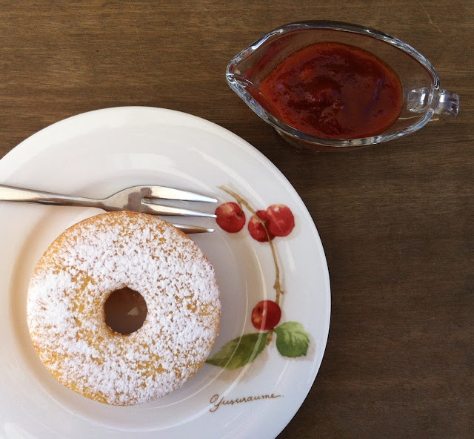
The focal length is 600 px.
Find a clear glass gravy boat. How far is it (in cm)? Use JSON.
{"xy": [358, 36], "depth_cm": 27.8}
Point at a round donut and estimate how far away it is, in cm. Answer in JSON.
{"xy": [109, 272], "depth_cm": 27.4}
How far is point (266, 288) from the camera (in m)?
0.30
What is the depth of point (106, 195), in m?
0.30
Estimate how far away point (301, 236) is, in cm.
29.6
